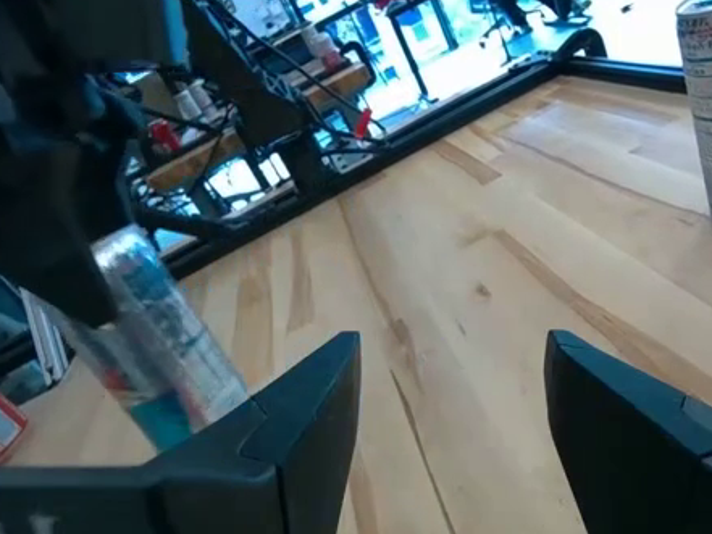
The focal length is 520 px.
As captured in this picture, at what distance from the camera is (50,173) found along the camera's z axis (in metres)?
0.205

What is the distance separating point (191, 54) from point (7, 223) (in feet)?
1.272

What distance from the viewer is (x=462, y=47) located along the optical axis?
3.843 meters

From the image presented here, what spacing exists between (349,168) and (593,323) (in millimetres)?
475

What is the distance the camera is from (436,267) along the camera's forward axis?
0.441m

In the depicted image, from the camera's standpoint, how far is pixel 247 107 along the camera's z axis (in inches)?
24.37

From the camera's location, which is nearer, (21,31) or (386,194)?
(21,31)

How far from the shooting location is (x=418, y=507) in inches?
10.25

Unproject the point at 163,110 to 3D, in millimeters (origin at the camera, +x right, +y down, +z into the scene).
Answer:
(-720, -593, 2091)

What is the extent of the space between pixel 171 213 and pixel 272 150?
15.5 centimetres

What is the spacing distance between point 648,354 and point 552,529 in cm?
10.8

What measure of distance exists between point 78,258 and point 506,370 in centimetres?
22.5

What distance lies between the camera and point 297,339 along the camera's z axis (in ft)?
1.499

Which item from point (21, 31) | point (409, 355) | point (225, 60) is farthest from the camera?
point (225, 60)

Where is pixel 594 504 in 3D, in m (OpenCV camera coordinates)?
(0.038, 0.038, 0.079)

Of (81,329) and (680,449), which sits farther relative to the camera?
(81,329)

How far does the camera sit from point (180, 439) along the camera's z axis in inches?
10.10

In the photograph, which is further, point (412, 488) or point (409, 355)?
point (409, 355)

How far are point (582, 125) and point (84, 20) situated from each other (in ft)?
1.527

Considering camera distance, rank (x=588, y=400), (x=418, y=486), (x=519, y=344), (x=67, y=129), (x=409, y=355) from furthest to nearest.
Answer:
1. (x=409, y=355)
2. (x=519, y=344)
3. (x=418, y=486)
4. (x=67, y=129)
5. (x=588, y=400)

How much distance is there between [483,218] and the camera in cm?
47.0

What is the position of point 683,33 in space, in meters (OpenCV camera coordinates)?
(0.173, -0.124, 0.259)

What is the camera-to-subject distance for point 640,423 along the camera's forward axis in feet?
0.214
